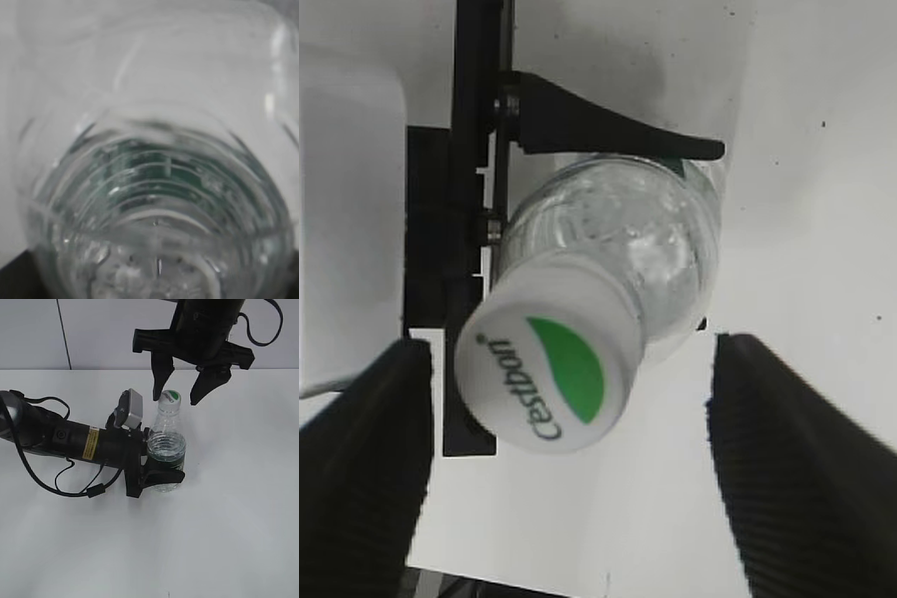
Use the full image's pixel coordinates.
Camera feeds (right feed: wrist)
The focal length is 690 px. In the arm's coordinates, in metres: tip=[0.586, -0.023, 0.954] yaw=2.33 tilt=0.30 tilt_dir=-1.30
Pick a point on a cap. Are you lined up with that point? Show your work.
Cap: pixel (548, 367)
Spot straight below the gripper: (573, 386)
Gap right in the image ≈ -0.004 m
Gap up in the image ≈ 0.005 m
Image right, in the arm's axes = (cos(yaw), sin(yaw)) = (cos(2.33), sin(2.33)) = (-0.688, 0.725)
Image up, in the arm's axes = (-sin(yaw), cos(yaw)) = (-0.725, -0.688)
Move = gap right * image right + gap up * image up = -0.004 * (-0.688, 0.725) + 0.005 * (-0.725, -0.688) = (-0.001, -0.006) m
Target = tip + move = (0.586, -0.023) + (-0.001, -0.006) = (0.585, -0.029) m
Length of the move = sqrt((-0.001)^2 + (-0.006)^2) = 0.006 m
Lined up (within 0.02 m)? 0.006 < 0.02, so yes
